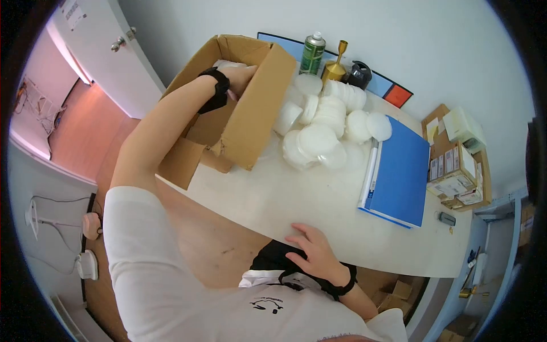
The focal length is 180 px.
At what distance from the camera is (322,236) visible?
0.375 metres

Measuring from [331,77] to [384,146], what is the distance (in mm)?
263

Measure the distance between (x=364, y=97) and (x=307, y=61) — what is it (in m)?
0.212

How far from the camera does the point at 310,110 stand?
42.5 cm

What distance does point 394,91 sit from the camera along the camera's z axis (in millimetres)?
547

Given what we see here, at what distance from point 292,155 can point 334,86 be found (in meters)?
0.236

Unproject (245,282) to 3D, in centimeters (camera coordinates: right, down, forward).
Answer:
(-9.9, 41.7, 50.0)

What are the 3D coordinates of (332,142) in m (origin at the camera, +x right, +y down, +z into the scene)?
(0.143, -0.050, 0.412)

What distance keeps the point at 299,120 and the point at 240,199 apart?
258 mm

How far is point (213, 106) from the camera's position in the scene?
1.121 ft

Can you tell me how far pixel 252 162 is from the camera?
1.109 ft

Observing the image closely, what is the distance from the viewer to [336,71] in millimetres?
457

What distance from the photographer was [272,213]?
0.426m

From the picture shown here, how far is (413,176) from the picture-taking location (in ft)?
1.337

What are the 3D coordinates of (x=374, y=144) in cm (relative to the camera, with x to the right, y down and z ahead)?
(31.3, -5.8, 47.7)

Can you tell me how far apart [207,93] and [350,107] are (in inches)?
15.16

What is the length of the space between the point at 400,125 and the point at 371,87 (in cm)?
20.0

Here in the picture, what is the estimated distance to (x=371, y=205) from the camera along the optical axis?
39.6cm
